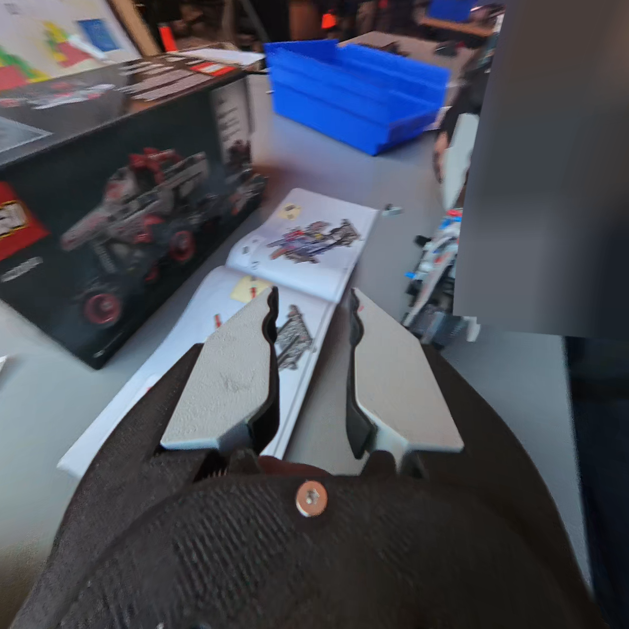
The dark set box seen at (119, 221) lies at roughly 0.182 meters from the camera.
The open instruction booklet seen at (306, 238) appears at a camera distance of 0.325 meters.
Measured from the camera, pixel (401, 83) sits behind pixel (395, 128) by 0.103 meters.
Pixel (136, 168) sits 0.181 meters from the camera.
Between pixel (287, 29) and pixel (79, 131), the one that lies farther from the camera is pixel (287, 29).
